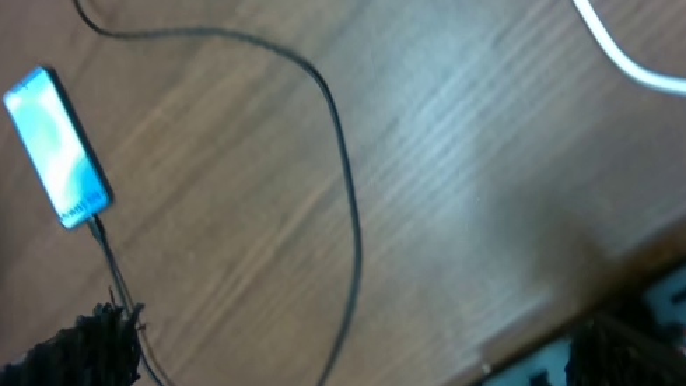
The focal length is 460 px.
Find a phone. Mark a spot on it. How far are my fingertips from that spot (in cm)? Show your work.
Where the fingertips would meet: at (364, 338), depth ≈ 9.5 cm
Phone: at (38, 104), depth ≈ 46.5 cm
Ahead = object depth - fingertip depth = 46.5 - 9.5 = 37.0 cm
Right of the fingertips ≈ -33.8 cm
Down from the fingertips ≈ -10.4 cm
Distance = √(ahead² + right² + down²) = √(37.0² + (-33.8)² + (-10.4)²) = 51.2 cm
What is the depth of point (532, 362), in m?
0.329
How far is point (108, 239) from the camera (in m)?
0.469
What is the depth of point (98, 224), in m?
0.470
